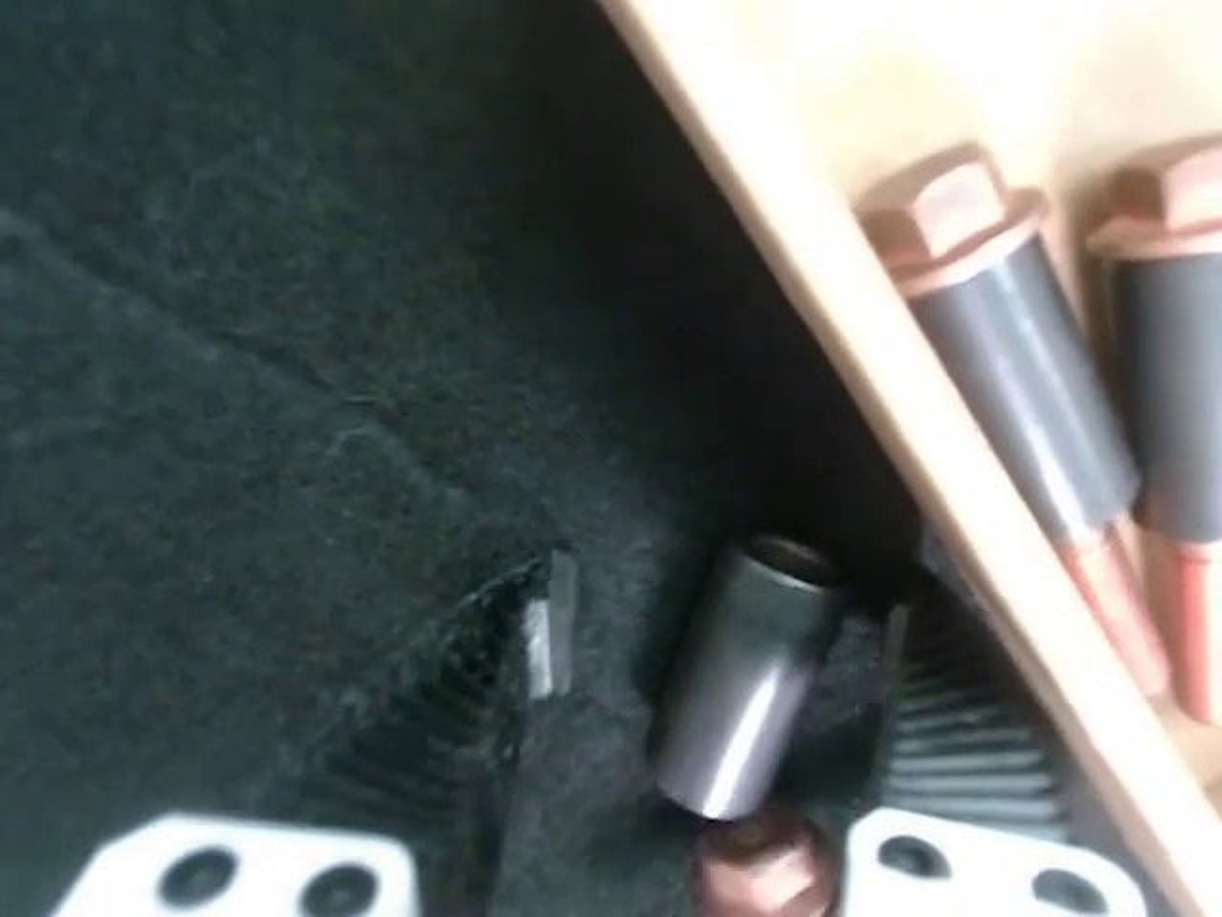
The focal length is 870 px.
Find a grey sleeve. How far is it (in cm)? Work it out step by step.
Location: (745, 669)
Opposite edges: (684, 807), (801, 546)
Apparent size = √((801 − 684)² + (807 − 546)²) = 286 px
Real size ≈ 3.7 cm
Distance from the camera = focal length × real size ÷ apparent size = 870 × 3.7 ÷ 286 = 11.3 cm
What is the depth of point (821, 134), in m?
0.10
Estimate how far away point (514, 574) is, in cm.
11.8
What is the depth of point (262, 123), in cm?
10.1
